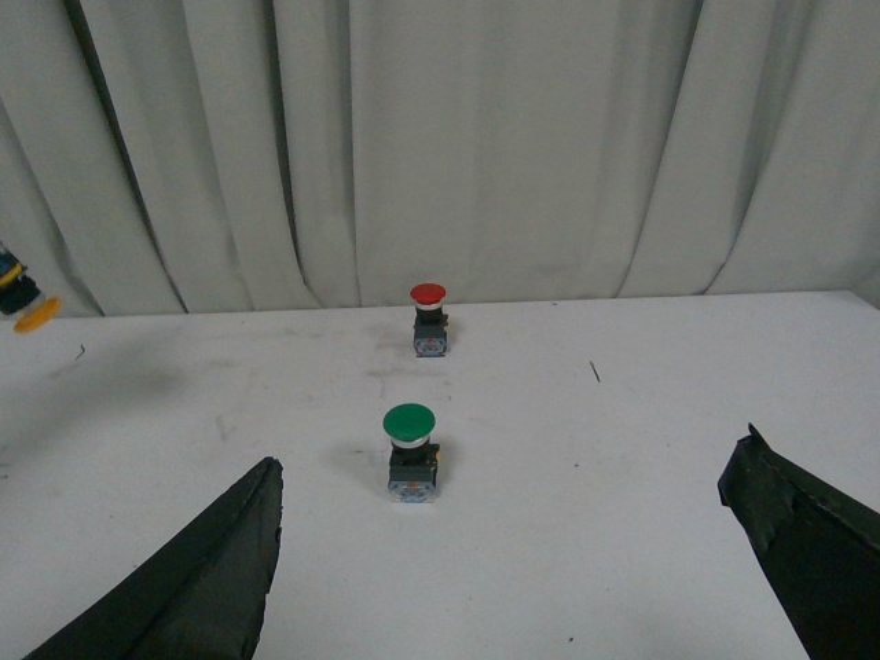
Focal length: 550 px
<question>Please find the distance between the yellow button located at (30, 319) and the gripper's fingertips.</question>
<answer>The Euclidean distance from the gripper fingertips to the yellow button located at (30, 319) is 0.448 m.</answer>
<question>To grab the green button located at (410, 446), do I steer left or right?</question>
<answer>In this image, the green button located at (410, 446) sits on the gripper's left.</answer>
<question>The green button located at (410, 446): how far in front of the fingers, along the direction the hand points?</question>
<answer>In the gripper's forward direction, the gap from the tips to the green button located at (410, 446) measures 0.225 m.</answer>
